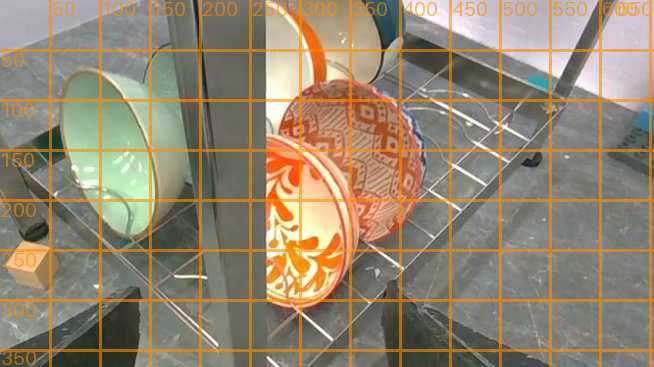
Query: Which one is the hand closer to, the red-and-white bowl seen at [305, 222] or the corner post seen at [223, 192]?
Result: corner post
